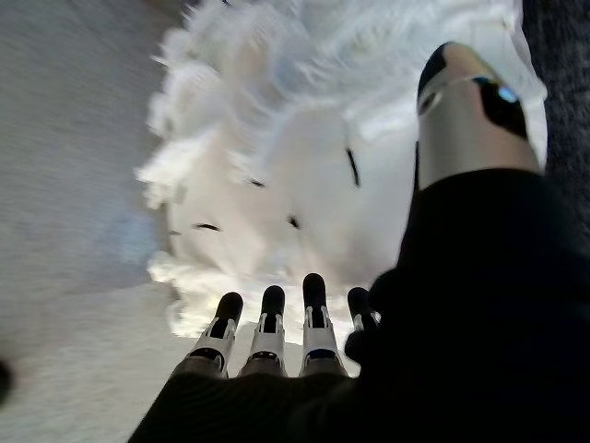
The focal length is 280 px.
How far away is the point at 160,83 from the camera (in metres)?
0.356

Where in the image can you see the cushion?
(314,157)
